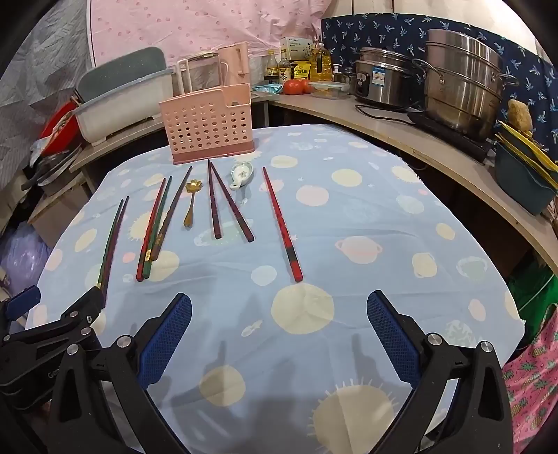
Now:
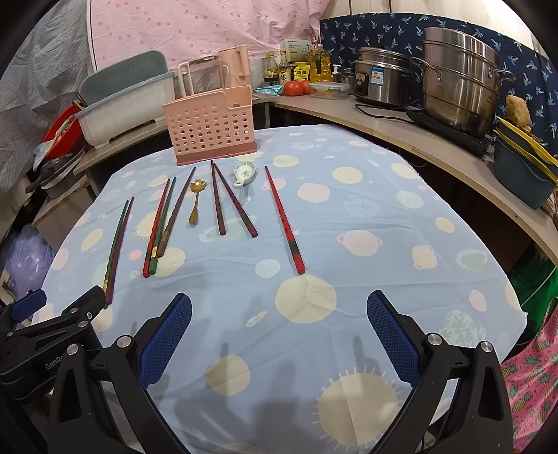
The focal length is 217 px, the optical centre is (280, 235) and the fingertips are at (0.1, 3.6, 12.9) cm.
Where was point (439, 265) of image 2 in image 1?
[439, 273]
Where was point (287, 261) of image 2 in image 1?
[284, 268]
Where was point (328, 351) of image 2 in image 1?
[325, 363]
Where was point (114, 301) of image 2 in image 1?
[107, 305]
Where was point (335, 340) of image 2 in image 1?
[332, 352]
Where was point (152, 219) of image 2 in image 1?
[146, 220]
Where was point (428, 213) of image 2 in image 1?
[429, 219]
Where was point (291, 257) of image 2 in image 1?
[288, 263]
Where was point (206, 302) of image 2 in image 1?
[200, 310]
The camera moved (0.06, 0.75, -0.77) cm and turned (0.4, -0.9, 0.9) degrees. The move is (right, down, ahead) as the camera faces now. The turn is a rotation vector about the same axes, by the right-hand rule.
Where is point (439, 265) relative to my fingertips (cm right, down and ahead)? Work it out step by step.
In image 1: (439, 273)
Lens distortion: too large to triangulate
Depth: about 19.8 cm
Right of the camera: about 18.1 cm
Down from the camera: about 3.5 cm
Offset = (right, down, depth) - fingertips = (18.1, 3.5, 19.8) - (0.1, 3.6, 12.9) = (18.0, -0.1, 6.9) cm
Would the fingertips close on that exact spot? no
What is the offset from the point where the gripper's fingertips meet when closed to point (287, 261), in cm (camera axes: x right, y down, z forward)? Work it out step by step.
In image 1: (284, 268)
Lens distortion: small
Corrected for the turn = (284, 268) rotated by (-0.4, 0.9, -0.9) degrees = (288, 269)
Shift in y = 269 - 261 = 8 px, too small to triangulate
Depth: about 22.0 cm
Right of the camera = (x - centre x) * depth / focal length = (287 - 280) * 22.0 / 217 = 0.7 cm
Down from the camera = (y - centre y) * depth / focal length = (261 - 235) * 22.0 / 217 = 2.6 cm
Offset = (right, down, depth) - fingertips = (0.7, 2.6, 22.0) - (0.1, 3.6, 12.9) = (0.6, -1.0, 9.1) cm
Would the fingertips close on that exact spot? no
